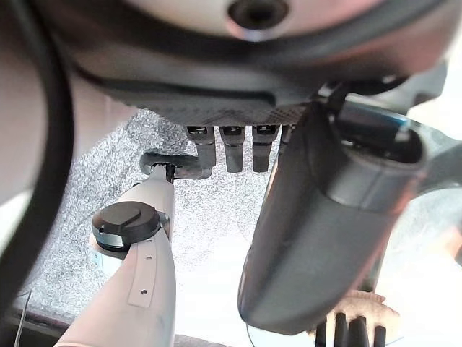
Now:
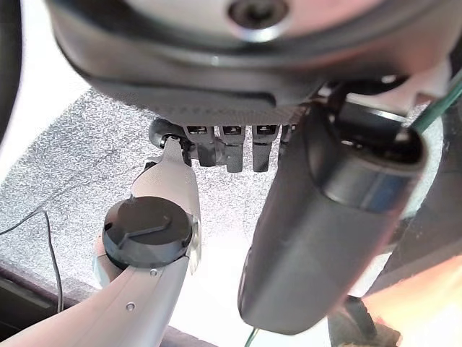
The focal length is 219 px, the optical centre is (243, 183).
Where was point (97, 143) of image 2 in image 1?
[100, 184]
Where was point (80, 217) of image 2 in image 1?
hidden
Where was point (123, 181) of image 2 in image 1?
hidden
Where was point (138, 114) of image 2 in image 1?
[129, 152]
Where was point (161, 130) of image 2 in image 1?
[149, 161]
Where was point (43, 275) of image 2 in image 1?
[74, 313]
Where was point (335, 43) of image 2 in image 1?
on the gripper
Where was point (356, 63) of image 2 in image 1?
on the gripper
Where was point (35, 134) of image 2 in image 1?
hidden
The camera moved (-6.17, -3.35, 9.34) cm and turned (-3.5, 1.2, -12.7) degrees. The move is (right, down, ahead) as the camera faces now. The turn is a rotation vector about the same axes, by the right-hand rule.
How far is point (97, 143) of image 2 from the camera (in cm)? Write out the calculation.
In image 1: (100, 184)
Lens distortion: small
Corrected for the turn = (100, 184) rotated by (3.5, -1.2, 12.7) degrees = (97, 138)
Shift in y = 138 - 143 = -5 px, too small to triangulate
Estimated depth ≈ 57.4 cm
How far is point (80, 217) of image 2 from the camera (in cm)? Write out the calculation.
In image 1: hidden, so can't triangulate
Estimated depth ≈ 69.5 cm
